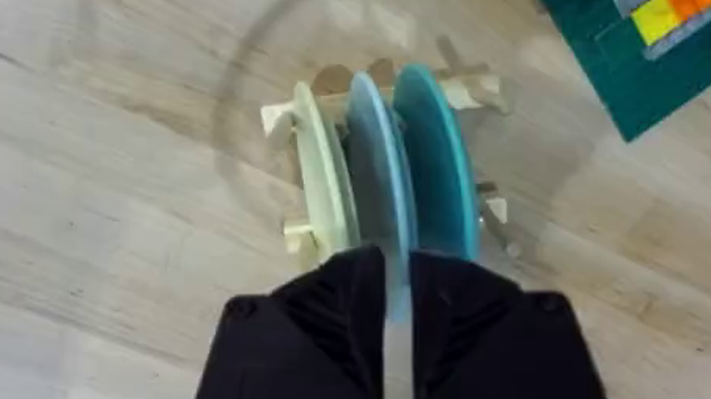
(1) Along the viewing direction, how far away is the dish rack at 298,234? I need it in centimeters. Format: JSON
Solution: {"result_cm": 32.1}
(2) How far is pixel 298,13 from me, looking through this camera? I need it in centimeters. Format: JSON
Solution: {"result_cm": 30.3}
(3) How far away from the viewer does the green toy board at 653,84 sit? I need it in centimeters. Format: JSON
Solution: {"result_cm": 31.5}
